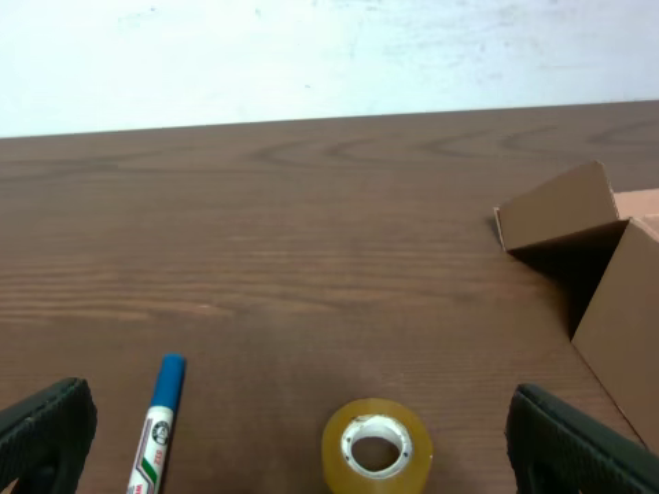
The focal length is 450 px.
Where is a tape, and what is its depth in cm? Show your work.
Position in the image: (374, 417)
Endpoints: (321, 445), (431, 445)
Apparent size = 431 - 321 = 110 px
True size: about 5.6 cm
Depth = focal length * true size / apparent size = 450 * 5.6 / 110 = 22.9 cm
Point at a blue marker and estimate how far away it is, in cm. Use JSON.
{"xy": [146, 464], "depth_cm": 22.9}
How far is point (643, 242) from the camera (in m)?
0.224
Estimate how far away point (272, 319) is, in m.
0.325
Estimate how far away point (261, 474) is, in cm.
23.8
